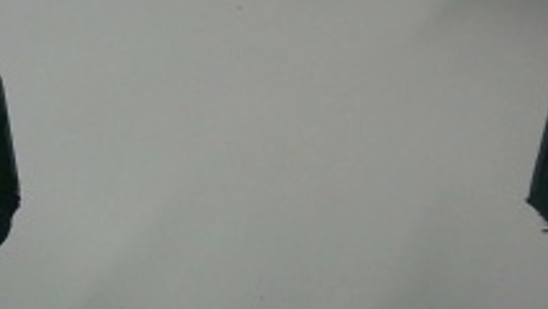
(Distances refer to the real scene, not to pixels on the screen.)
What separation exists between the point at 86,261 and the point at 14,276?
0.026m

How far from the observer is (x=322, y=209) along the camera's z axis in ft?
0.652

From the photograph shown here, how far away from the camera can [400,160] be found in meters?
0.211

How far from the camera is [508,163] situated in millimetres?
205

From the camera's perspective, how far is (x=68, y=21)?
315 mm

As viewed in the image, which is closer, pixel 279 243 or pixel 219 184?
pixel 279 243

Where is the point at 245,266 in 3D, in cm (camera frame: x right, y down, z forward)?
(-1.0, 3.6, 18.5)

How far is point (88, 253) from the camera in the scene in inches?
7.65

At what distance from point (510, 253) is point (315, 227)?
0.199 ft

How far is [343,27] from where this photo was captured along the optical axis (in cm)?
27.9

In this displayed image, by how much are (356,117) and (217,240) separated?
79 millimetres

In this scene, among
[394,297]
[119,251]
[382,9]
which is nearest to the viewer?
[394,297]

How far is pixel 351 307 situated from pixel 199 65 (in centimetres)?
14.4

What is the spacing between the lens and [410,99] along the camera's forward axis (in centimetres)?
23.5

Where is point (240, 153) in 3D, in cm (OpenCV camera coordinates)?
(-1.4, -0.1, 22.2)

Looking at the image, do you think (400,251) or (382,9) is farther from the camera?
(382,9)

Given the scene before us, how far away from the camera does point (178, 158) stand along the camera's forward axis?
22.4cm

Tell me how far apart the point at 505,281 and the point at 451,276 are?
0.015m

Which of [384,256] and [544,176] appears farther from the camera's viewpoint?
[384,256]

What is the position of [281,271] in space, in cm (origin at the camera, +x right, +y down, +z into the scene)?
(0.2, 3.7, 18.2)

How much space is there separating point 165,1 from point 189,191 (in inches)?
6.00

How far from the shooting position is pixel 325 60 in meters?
0.261

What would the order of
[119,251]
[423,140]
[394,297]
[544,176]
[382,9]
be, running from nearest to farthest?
[544,176]
[394,297]
[119,251]
[423,140]
[382,9]
